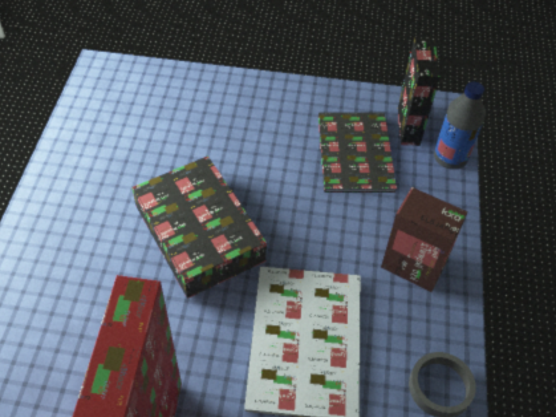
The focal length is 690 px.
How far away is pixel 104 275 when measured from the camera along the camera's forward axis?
1156 mm

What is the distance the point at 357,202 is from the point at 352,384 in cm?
34.8

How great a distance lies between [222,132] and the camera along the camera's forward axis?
1.353m

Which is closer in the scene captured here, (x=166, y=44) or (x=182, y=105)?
(x=182, y=105)

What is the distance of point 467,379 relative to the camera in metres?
1.051

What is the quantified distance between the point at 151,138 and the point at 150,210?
0.224 meters

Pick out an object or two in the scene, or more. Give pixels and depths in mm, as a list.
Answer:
- bottle (461, 128): 1225 mm
- box (199, 226): 1148 mm
- book (305, 345): 1083 mm

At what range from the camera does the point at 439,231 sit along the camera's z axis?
3.405 ft

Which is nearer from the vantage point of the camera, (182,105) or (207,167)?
(207,167)

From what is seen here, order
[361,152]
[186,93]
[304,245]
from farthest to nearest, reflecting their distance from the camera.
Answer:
1. [186,93]
2. [361,152]
3. [304,245]

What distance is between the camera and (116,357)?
74.4cm

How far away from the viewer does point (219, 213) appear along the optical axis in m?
1.165

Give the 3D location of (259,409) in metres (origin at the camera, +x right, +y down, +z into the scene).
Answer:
(-0.028, 0.293, 1.021)

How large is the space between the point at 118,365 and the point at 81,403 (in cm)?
5.3

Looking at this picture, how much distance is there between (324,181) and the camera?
4.182 ft

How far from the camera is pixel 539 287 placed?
2075mm

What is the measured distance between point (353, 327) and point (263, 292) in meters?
0.154

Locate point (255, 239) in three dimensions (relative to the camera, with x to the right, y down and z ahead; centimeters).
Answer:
(-3.7, 5.1, 113.6)
